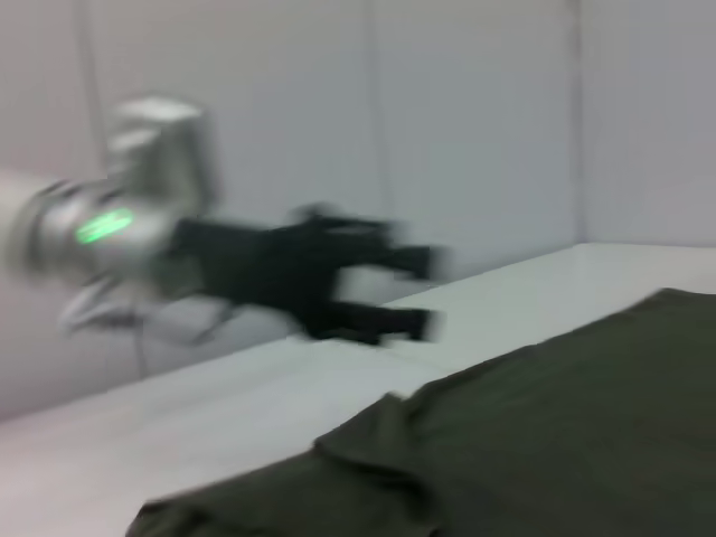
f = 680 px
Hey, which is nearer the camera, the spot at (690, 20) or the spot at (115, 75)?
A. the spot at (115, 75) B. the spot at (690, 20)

A.

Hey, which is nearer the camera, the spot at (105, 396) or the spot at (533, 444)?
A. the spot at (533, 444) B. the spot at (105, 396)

A.

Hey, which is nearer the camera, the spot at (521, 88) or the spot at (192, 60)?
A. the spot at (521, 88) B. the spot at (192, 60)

B.

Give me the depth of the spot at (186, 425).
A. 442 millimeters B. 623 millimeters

B.

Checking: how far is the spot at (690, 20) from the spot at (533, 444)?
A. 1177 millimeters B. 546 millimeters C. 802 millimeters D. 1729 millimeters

C.

